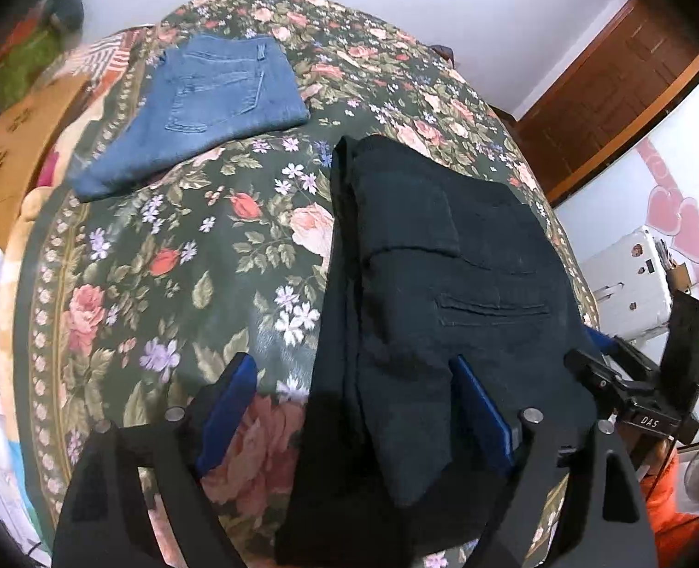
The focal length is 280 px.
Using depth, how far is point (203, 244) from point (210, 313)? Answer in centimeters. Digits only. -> 4.2
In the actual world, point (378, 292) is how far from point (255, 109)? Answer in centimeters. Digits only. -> 22.7
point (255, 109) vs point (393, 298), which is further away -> point (255, 109)
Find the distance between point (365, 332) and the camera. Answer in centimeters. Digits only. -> 12.2
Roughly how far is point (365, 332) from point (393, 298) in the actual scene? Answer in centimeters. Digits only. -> 2.0
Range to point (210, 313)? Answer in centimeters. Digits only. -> 12.4
